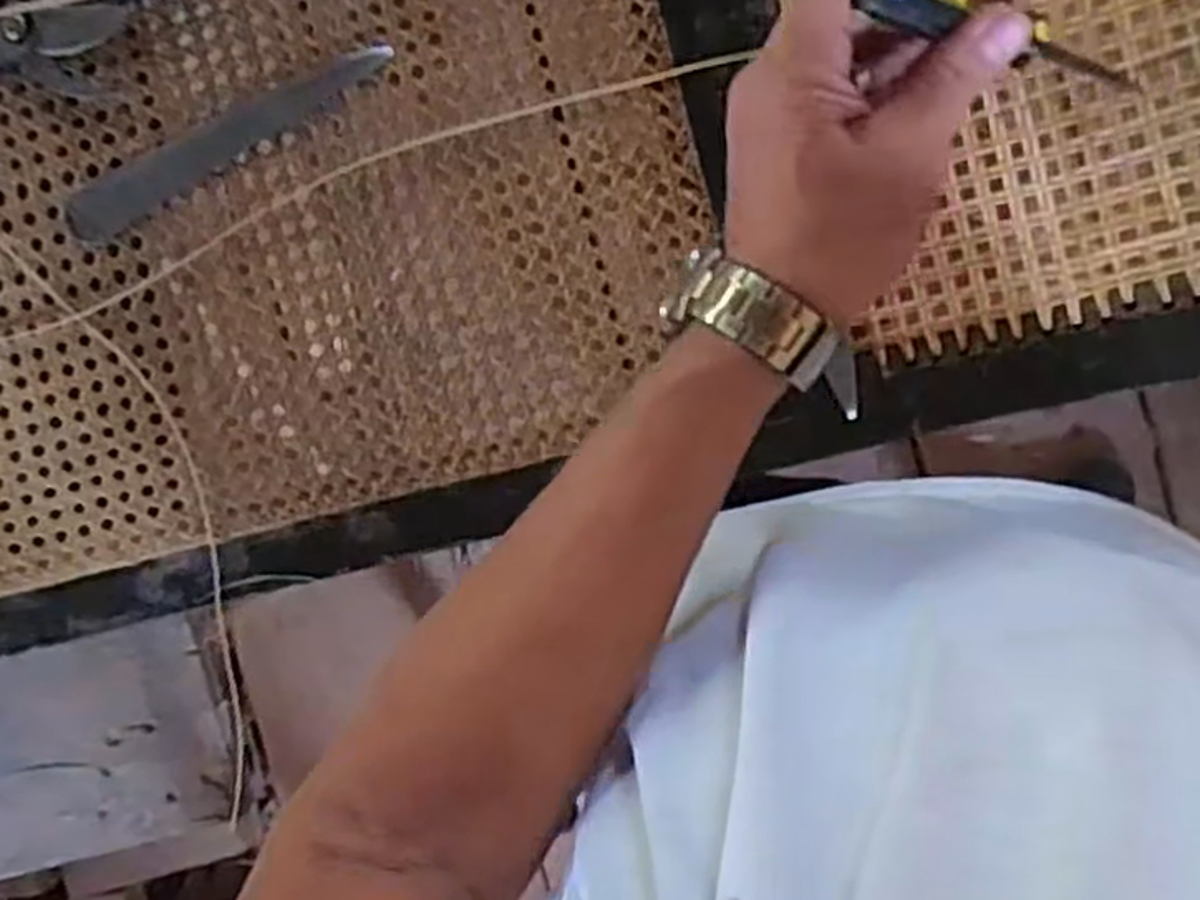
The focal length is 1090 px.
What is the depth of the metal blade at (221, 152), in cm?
55.9
